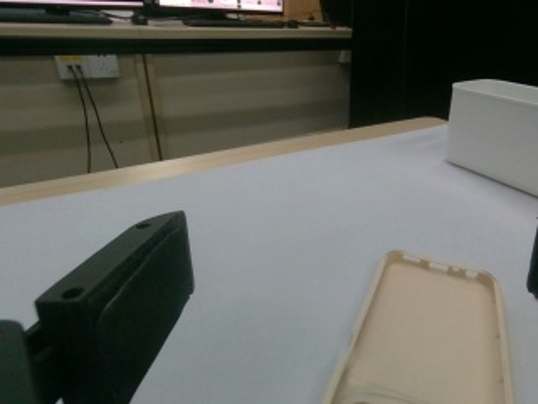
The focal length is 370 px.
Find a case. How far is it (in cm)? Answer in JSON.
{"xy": [429, 335], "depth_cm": 21.7}
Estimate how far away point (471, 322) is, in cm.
22.8
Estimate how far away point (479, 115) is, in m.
0.40
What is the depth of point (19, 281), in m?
0.24
